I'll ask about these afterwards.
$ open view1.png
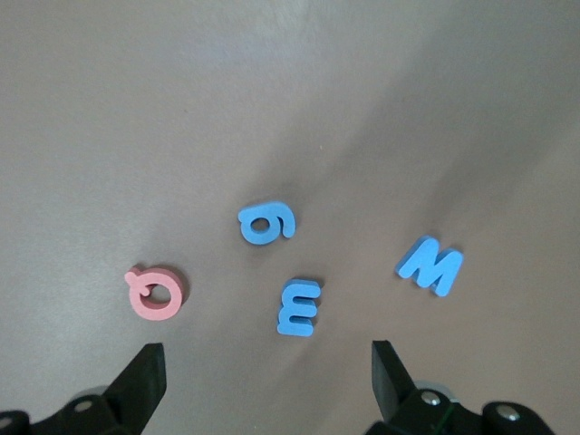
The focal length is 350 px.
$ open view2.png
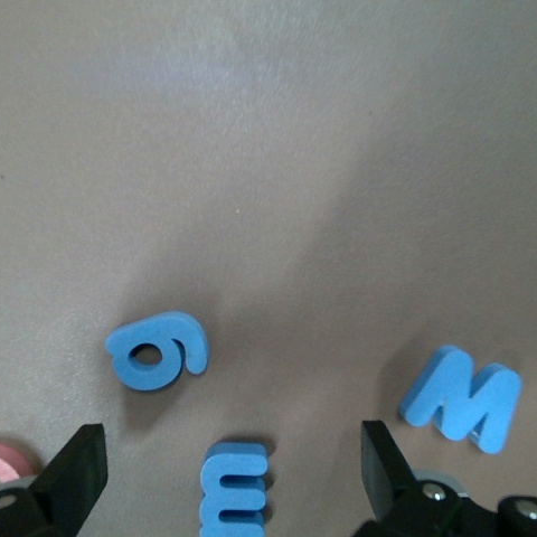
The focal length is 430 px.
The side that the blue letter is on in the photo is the right.
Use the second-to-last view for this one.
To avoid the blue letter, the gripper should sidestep left.
